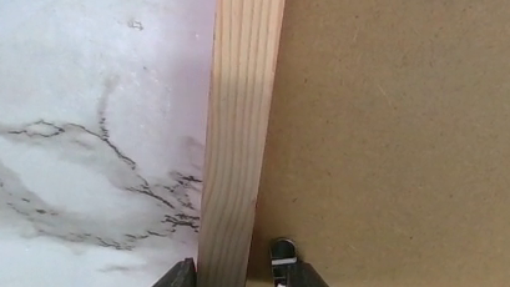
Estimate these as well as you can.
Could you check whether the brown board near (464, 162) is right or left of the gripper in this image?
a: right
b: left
a: right

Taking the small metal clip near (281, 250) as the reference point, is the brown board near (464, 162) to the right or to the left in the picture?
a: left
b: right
b: right

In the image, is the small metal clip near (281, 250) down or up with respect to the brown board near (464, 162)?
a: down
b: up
a: down

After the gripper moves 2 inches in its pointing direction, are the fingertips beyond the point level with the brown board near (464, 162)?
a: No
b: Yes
b: Yes

